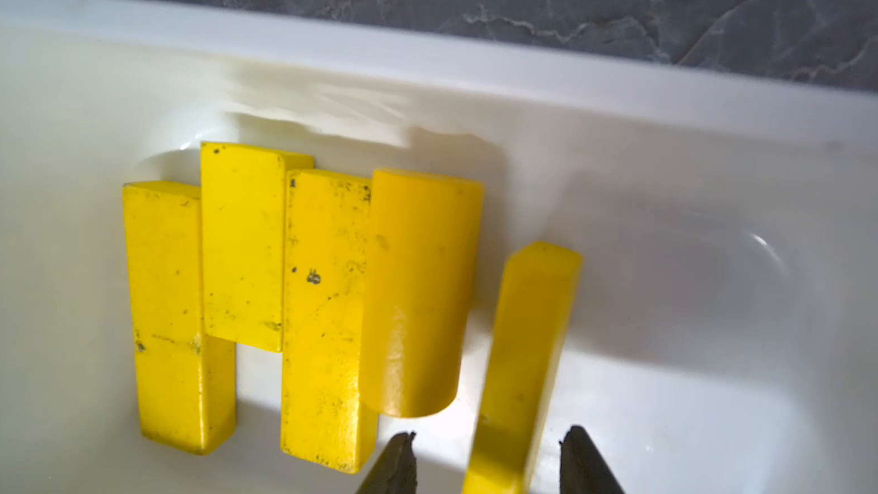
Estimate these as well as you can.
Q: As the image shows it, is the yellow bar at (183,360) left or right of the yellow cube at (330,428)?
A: left
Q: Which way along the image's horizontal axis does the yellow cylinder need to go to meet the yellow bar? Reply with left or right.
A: left
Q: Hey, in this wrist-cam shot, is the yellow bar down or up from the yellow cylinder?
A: down
